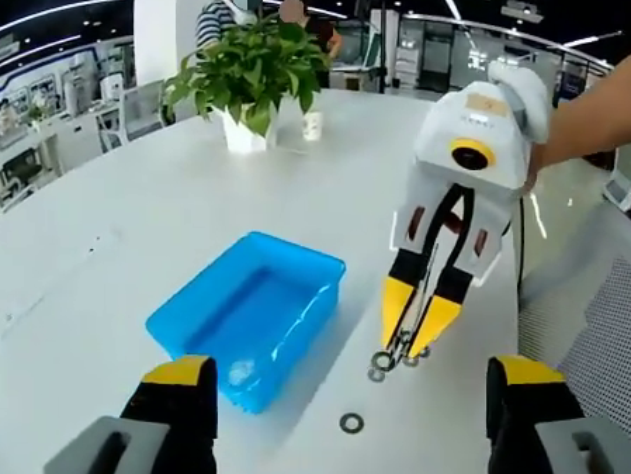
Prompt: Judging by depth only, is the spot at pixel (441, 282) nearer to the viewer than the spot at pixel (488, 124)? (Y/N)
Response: N

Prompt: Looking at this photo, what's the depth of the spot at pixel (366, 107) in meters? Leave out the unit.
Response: 1.19

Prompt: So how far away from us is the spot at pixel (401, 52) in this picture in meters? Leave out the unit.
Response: 5.10

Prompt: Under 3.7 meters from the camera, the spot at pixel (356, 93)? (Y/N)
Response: Y

